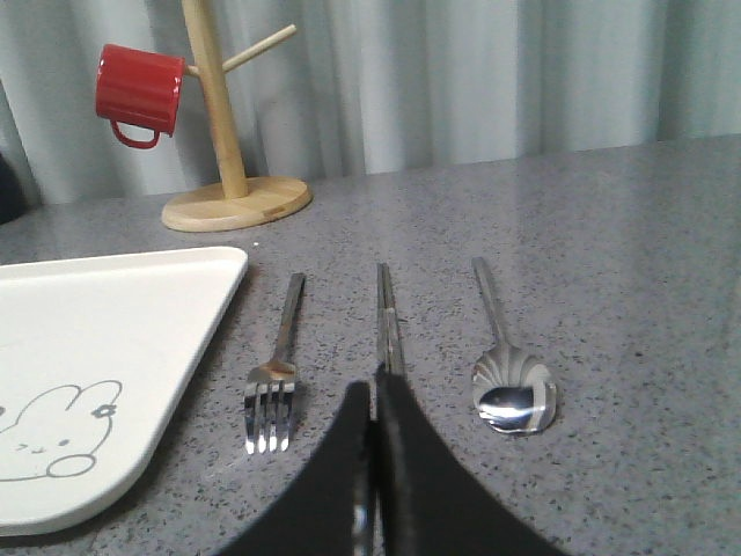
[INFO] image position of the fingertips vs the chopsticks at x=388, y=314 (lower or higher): lower
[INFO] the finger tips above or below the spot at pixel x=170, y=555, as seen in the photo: above
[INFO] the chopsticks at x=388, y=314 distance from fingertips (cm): 23
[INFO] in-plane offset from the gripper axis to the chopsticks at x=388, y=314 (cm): right 1, then down 8
